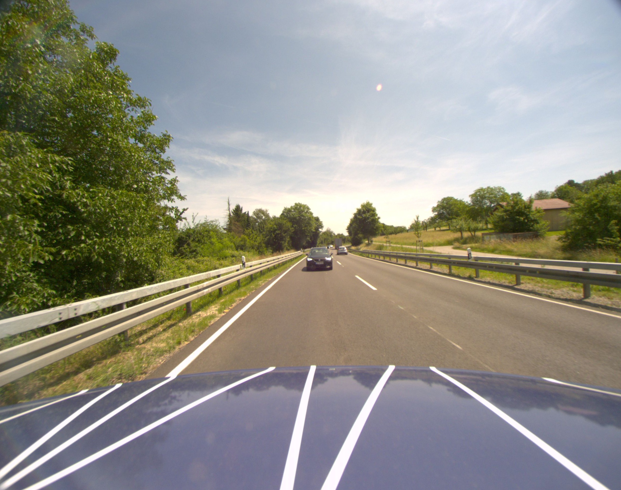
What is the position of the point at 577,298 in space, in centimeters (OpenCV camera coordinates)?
(769, 155, 653)

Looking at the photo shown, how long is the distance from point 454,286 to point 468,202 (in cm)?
7623

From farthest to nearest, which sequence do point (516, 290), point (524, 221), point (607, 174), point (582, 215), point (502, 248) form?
point (607, 174) → point (524, 221) → point (502, 248) → point (582, 215) → point (516, 290)

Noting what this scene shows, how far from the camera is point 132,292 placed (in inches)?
437

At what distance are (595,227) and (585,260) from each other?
2.95m

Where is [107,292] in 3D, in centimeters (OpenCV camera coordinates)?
(-799, 188, 927)

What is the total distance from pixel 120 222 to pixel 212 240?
2046 cm

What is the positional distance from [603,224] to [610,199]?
6.24ft

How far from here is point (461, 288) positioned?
8418mm

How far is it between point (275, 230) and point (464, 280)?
1565 inches

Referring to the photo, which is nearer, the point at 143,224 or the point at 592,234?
the point at 143,224

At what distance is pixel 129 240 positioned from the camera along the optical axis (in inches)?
372

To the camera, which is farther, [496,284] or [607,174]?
[607,174]

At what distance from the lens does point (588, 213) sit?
17.3 metres

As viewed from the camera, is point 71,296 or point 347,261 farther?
point 347,261

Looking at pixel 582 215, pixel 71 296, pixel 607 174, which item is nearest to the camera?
pixel 71 296

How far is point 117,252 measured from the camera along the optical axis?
835 centimetres

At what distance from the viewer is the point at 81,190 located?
798 centimetres

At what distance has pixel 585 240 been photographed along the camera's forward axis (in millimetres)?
17461

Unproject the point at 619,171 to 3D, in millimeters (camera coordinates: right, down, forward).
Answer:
(98329, -23229, 72879)

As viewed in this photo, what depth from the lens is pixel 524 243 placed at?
72.7 ft

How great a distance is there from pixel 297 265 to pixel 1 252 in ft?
56.5

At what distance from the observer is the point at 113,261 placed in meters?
8.17
